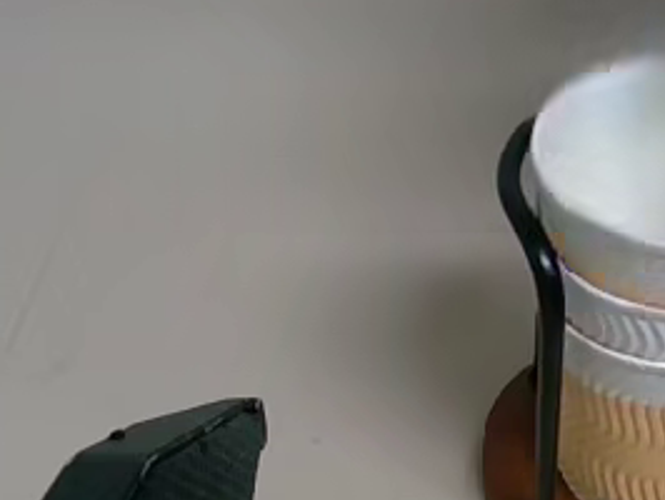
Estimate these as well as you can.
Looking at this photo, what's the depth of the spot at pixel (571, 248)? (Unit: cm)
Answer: 21.9 cm
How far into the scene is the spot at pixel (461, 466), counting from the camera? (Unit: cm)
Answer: 31.6 cm
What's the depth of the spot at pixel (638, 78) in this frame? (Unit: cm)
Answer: 24.0 cm
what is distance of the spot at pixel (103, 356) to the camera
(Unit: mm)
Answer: 373 mm
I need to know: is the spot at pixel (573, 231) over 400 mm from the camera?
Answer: no
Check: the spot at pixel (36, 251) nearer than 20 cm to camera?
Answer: no
